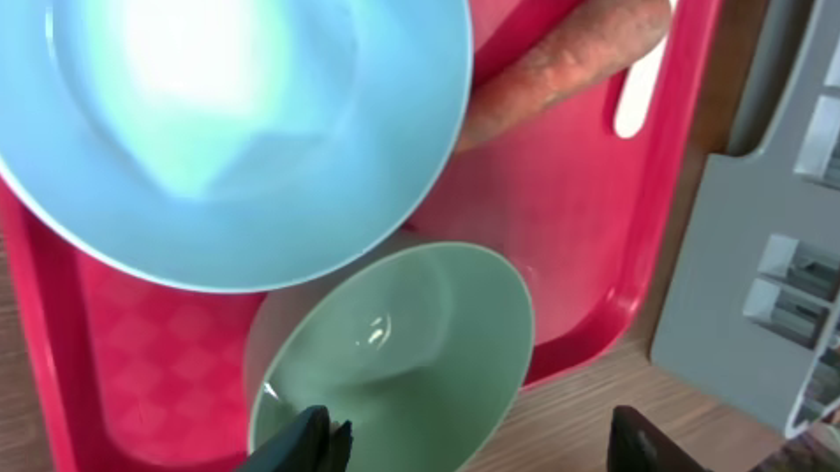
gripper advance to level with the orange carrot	173 mm
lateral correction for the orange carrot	right
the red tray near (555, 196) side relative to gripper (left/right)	right
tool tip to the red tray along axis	200 mm
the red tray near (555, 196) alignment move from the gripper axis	right 40 mm, then down 39 mm
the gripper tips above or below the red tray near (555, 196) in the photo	below
